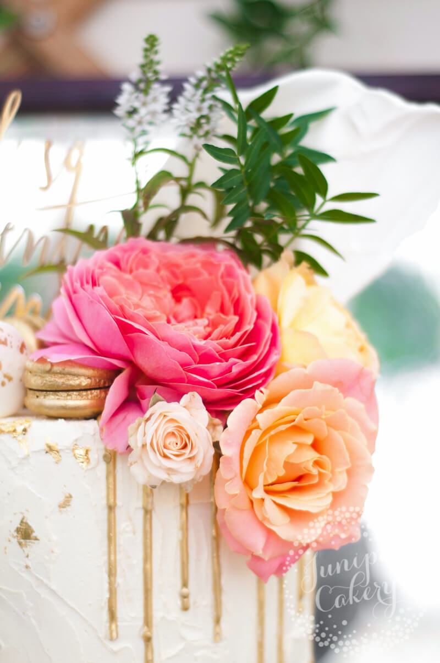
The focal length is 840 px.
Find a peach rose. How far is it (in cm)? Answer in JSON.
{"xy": [297, 465], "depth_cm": 37.7}
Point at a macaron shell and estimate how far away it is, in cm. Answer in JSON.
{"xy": [67, 403], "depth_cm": 40.0}
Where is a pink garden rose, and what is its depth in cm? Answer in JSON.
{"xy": [164, 327], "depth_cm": 38.6}
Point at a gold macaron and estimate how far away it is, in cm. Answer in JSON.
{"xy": [66, 389], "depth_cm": 40.0}
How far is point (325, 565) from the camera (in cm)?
41.4
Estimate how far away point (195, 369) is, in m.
0.388
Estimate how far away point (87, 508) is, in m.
0.402
